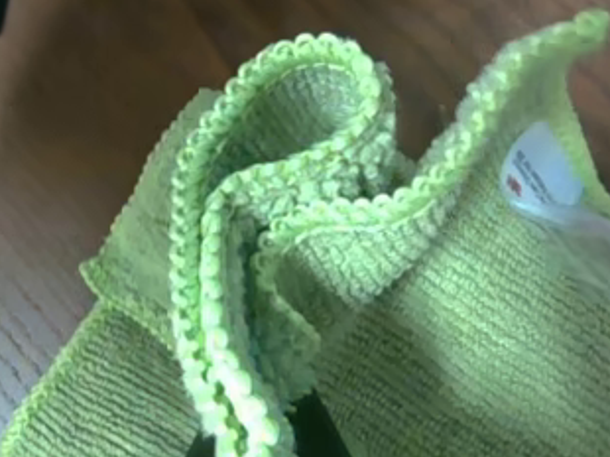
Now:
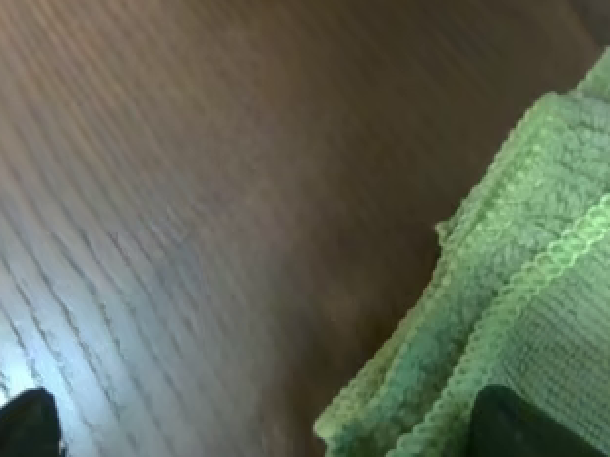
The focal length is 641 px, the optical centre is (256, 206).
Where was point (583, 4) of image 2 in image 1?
[232, 56]
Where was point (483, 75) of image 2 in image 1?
[149, 129]
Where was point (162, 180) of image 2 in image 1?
out of view
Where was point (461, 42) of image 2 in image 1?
[129, 101]
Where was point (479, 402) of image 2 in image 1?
on the gripper
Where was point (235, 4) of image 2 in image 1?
out of view
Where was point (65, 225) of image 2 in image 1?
out of view
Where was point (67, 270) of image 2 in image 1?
out of view
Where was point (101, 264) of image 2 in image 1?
out of view
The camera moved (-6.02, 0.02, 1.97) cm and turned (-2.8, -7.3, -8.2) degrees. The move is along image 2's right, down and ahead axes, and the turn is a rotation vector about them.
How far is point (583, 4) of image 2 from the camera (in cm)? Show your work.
In image 1: (232, 56)
Lens distortion: small
Corrected for the turn = (232, 56) rotated by (2.8, 7.3, 8.2) degrees = (338, 26)
Shift in x = 338 - 583 = -245 px
Pixels from centre = 338 - 256 = 82 px
Depth = (focal length * move right - pixels from centre * move ahead) / shift = (641 * (-6.02) - 82 * 1.97) / (-245) = (-3858.82 - 161.54) / (-245) = -4020.36 / (-245) = 16.4 cm
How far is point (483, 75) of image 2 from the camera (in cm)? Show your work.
In image 1: (149, 129)
Lens distortion: small
Corrected for the turn = (149, 129) rotated by (2.8, 7.3, 8.2) degrees = (245, 90)
Shift in x = 245 - 483 = -238 px
Pixels from centre = 245 - 256 = -11 px
Depth = (focal length * move right - pixels from centre * move ahead) / shift = (641 * (-6.02) - (-11) * 1.97) / (-238) = (-3858.82 - (-21.67)) / (-238) = -3837.15 / (-238) = 16.1 cm
